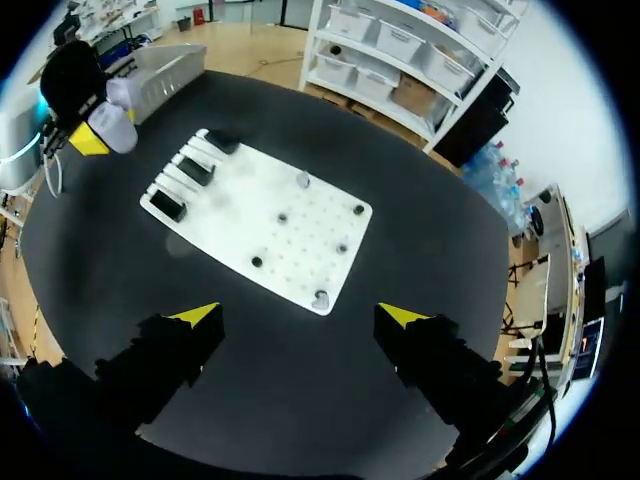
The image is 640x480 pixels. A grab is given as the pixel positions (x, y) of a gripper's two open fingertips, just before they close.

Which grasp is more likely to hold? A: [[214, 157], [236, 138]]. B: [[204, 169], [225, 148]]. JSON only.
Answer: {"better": "A", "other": "finger_hits_object"}

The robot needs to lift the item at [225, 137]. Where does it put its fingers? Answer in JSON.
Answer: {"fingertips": [[214, 163], [231, 131]]}

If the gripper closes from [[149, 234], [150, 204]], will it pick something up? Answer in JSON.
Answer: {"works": false, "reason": "slips"}

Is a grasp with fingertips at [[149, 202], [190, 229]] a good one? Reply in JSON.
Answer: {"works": true}

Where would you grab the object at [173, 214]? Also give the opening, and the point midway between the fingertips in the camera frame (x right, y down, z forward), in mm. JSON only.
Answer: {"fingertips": [[163, 224], [181, 196]], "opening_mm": 43, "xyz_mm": [-174, -30, 231]}

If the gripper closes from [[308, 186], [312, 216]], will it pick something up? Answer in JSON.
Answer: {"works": false, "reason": "finger_hits_object"}

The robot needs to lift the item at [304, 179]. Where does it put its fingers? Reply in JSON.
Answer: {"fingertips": [[286, 183], [314, 190]]}

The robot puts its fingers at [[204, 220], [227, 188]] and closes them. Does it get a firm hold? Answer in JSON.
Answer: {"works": false, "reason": "misses"}

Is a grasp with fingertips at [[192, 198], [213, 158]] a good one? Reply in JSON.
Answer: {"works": true}

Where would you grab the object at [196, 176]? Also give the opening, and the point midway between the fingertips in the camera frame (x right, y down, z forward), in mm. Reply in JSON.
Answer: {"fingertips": [[189, 188], [207, 165]], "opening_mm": 42, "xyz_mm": [-146, -77, 252]}

